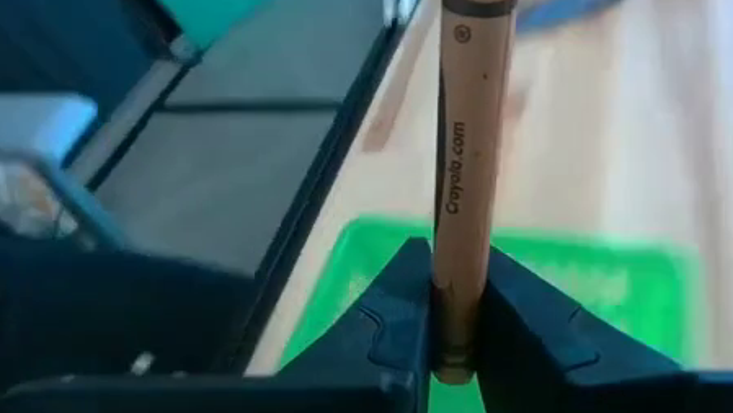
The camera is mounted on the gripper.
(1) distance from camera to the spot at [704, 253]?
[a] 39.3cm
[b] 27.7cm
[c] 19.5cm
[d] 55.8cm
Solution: [c]
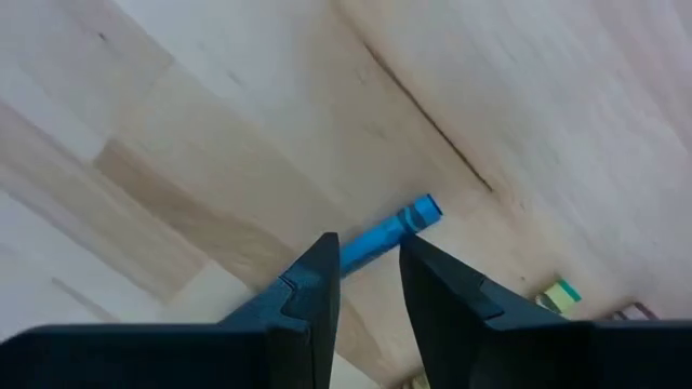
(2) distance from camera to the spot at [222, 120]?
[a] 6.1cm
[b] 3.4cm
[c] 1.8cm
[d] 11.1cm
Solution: [d]
